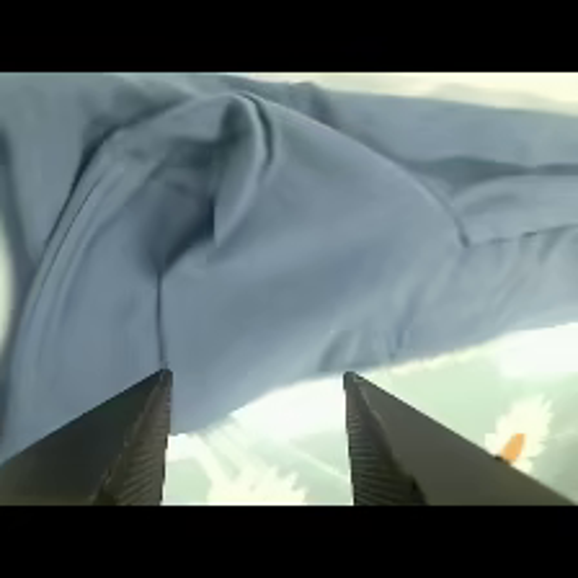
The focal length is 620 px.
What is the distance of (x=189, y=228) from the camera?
0.282 m

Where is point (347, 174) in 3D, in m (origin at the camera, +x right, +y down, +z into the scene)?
(0.040, -0.065, 0.321)

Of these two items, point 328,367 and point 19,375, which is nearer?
point 19,375

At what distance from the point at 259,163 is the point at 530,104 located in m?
0.207

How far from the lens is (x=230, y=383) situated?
0.336 metres

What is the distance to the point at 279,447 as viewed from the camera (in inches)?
14.89

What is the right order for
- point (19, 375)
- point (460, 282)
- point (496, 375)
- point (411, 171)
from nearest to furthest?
point (19, 375), point (411, 171), point (460, 282), point (496, 375)

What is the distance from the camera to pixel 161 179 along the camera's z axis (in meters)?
0.267

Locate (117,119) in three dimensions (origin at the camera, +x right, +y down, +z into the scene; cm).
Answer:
(-6.0, -7.1, 24.6)

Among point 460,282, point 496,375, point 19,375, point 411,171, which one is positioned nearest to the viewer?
point 19,375

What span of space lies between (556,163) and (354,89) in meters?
0.200

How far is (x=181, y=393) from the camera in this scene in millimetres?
319

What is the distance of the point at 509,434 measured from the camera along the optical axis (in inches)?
21.33

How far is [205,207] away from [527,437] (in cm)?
42.1

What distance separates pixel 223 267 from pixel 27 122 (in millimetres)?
111

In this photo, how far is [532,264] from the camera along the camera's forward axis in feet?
1.518

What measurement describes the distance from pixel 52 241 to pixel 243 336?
0.117 metres

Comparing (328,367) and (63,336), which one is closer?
(63,336)

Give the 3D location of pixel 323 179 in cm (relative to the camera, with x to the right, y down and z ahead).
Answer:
(2.8, -6.1, 31.3)

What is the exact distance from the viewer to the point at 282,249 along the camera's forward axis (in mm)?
318

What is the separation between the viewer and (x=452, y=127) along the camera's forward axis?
352 mm

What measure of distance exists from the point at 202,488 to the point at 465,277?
221 millimetres

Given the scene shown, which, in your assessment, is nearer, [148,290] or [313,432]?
[148,290]
